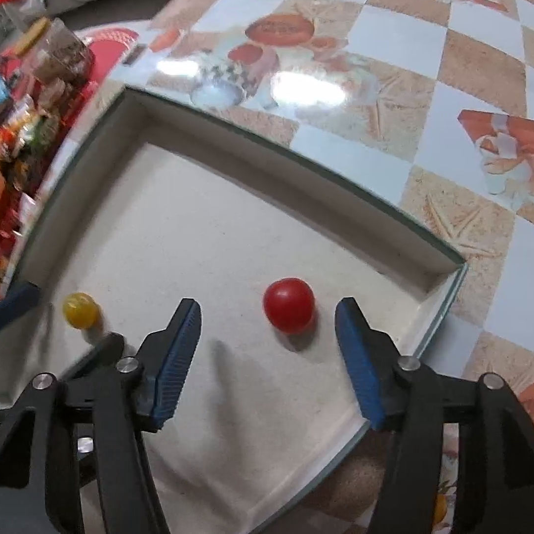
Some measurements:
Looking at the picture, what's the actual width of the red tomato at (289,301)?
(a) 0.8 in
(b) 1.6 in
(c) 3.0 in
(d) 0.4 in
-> (a)
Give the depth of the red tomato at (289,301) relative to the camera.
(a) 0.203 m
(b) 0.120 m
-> (b)
